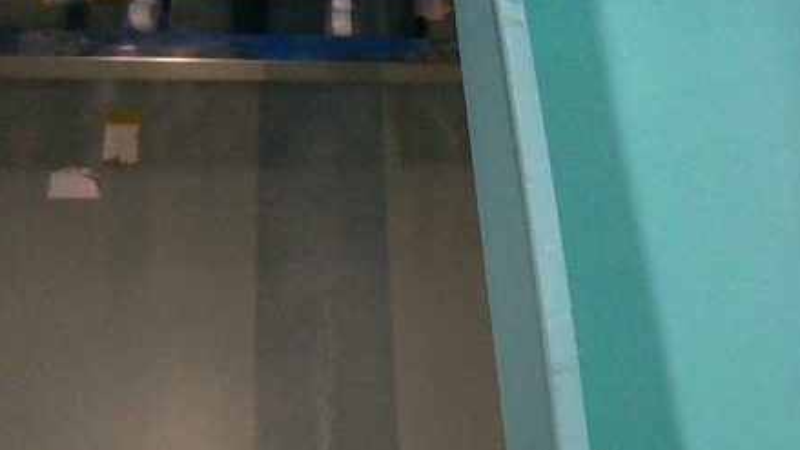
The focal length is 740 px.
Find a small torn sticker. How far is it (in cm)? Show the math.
Pixel: (73, 184)
Endpoints: (50, 184), (99, 184)
Apparent span = 99 - 50 = 49 px
Real span ≈ 6.2 cm
Distance = focal length * real span / apparent span = 740 * 6.2 / 49 = 93.6 cm
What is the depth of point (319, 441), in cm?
90.6
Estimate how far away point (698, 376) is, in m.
0.20
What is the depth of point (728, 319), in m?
0.20
